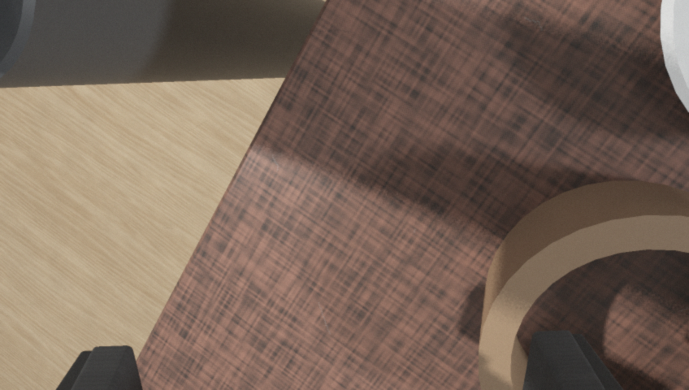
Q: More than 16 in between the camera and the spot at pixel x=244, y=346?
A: no
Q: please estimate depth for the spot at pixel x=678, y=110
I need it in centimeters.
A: 17.9 cm
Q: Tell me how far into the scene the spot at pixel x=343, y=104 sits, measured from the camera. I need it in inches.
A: 8.3 in
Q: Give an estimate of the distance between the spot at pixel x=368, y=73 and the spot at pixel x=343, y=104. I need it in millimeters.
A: 15 mm
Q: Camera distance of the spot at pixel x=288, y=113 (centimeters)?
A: 21.7 cm
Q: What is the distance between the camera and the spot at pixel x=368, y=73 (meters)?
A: 0.205 m
